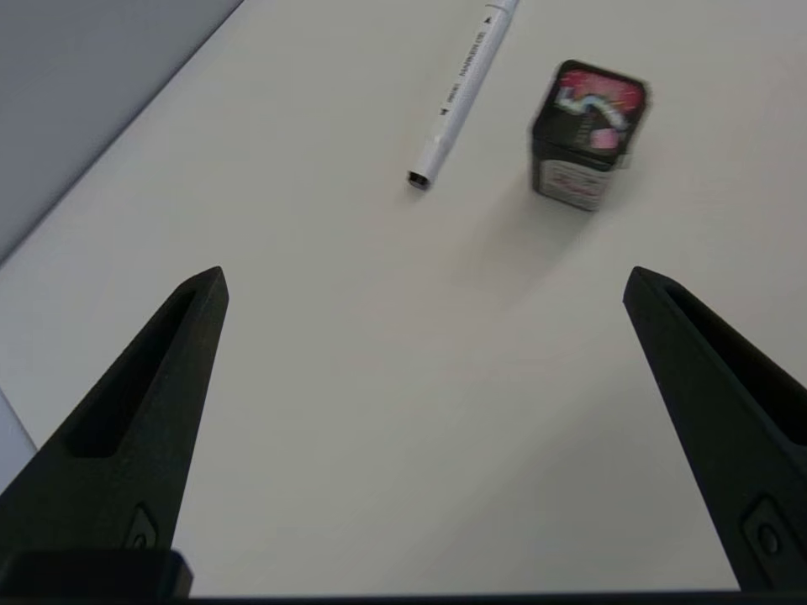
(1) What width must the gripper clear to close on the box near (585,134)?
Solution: Roughly 1.7 inches.
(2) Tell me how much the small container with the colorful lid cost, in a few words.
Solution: Can't tell from the photo.
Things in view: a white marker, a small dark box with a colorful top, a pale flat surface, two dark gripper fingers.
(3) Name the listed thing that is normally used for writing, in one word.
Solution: Marker
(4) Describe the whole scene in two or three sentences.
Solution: A white pen-like marker and a small dark container with a colorful pink and black top rest on a plain, pale surface. Two dark gripper fingers reach in from the left and right sides, with nothing held between them. A grey area is visible in the upper left corner.
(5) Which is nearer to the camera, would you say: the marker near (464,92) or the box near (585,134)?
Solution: The box.
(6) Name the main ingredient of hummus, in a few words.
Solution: Chickpeas.
